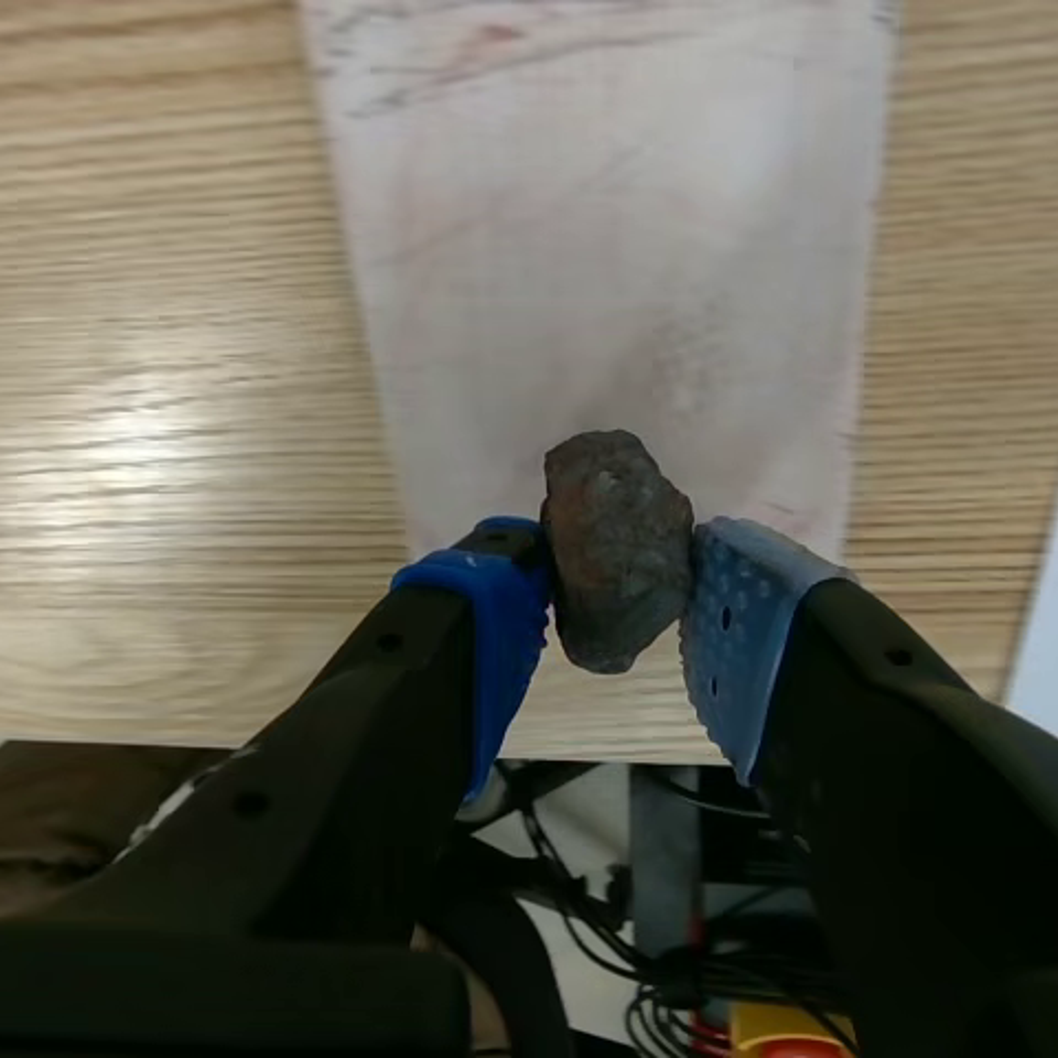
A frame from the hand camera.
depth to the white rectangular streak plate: 4 inches
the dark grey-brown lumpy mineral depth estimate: 5 inches
